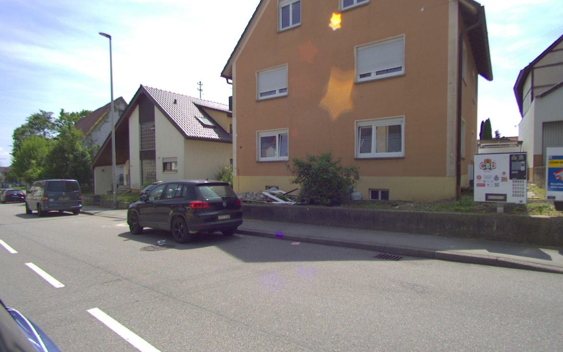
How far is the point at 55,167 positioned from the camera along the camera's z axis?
31129 mm

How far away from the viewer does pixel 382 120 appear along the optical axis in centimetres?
1148

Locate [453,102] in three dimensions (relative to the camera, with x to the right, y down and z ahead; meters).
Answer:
(5.54, -2.31, 10.05)

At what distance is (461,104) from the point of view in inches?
399

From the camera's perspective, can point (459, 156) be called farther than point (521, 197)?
Yes

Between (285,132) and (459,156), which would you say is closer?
(459,156)

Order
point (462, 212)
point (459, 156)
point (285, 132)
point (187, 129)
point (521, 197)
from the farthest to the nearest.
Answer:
point (187, 129)
point (285, 132)
point (459, 156)
point (462, 212)
point (521, 197)

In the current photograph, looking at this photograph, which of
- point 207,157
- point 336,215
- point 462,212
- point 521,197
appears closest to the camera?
point 521,197

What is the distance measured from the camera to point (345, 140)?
12249 mm

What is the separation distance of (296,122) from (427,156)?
5.48 meters

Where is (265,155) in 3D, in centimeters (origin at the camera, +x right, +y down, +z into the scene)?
(-77, -94, 1492)

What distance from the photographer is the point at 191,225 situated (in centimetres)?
780

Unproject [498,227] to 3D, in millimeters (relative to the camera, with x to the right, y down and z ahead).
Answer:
(4621, 1077, 6608)

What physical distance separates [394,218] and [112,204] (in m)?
17.6

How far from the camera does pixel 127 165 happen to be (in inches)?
1162

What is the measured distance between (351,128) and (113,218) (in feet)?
39.8

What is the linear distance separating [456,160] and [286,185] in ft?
22.0

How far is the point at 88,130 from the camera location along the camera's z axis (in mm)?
35717

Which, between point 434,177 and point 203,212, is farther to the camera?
point 434,177

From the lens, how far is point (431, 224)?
24.4 ft

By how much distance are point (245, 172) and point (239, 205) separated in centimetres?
666

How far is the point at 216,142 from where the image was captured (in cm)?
2217

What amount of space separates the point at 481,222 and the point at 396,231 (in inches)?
74.4
